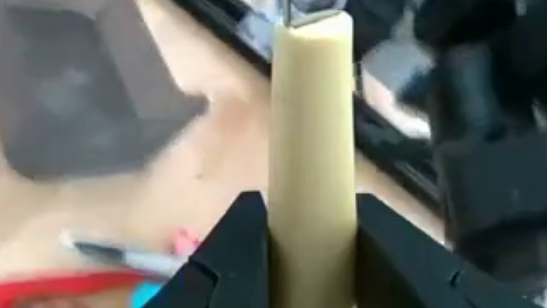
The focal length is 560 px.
### Is distance camera to the spot at (296, 113) smaller than 70mm?
no

### quick q: the spot at (281, 284) under 57mm from the cam?
no

### How far back from the lens is the spot at (103, 141)? Answer in a sentence.
That's 370mm.

### The spot at (226, 267) and the spot at (64, 77): which is further from the camera? Tell me briefly.
The spot at (64, 77), by depth.

### What depth does the camera see the spot at (219, 69) at? Answer in a sentence.
Its depth is about 592mm.

### Straight-line distance, the spot at (474, 31) to the spot at (103, 141)? Tell me briefly.
Somewhere around 246mm.

